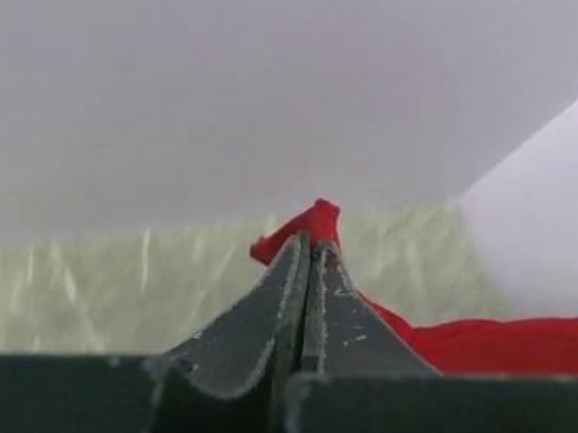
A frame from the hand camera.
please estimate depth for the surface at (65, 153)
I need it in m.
0.495 m.
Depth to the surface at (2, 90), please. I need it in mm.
413 mm.
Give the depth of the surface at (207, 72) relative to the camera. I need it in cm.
47.2 cm.
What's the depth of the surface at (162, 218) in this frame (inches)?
25.6 in.
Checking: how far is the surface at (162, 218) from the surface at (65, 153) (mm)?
168 mm.
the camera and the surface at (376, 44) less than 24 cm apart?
No.
